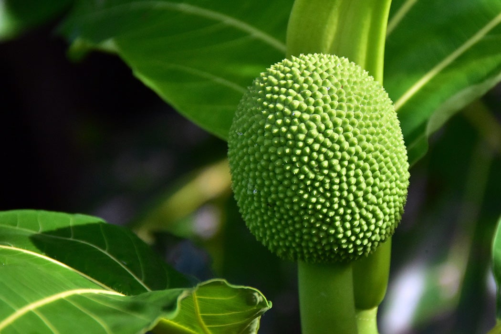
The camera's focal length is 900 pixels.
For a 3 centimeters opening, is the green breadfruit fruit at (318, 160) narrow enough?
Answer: no
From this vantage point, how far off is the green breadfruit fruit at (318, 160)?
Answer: About 31.1 centimeters.
